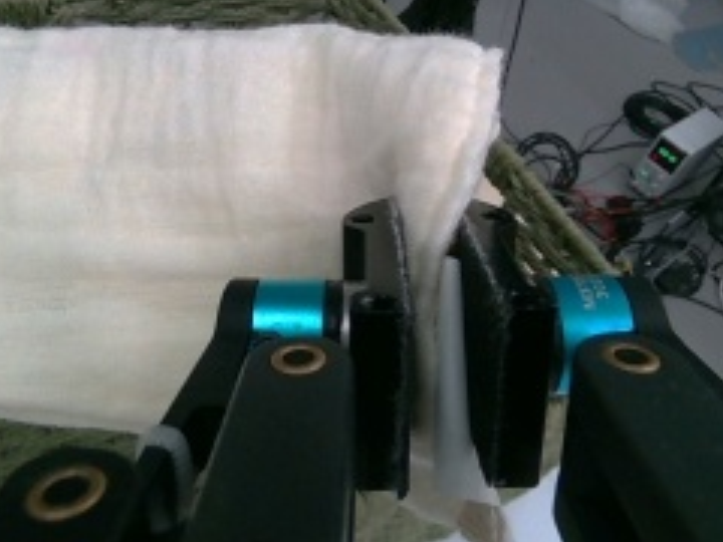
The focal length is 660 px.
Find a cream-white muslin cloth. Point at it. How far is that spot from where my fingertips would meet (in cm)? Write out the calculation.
Where the fingertips would meet: pixel (406, 269), depth: about 11.2 cm
Cream-white muslin cloth: pixel (7, 194), depth: about 13.4 cm
Forward = object depth - fingertip depth = 13.4 - 11.2 = 2.2 cm
Right of the fingertips: about -8.0 cm
Down from the fingertips: about -1.4 cm
Total distance = sqrt(forward^2 + right^2 + down^2) = sqrt(2.2^2 + (-8.0)^2 + (-1.4)^2) = 8.4 cm
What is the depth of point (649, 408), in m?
0.061
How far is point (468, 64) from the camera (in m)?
0.118
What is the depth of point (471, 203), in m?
0.107
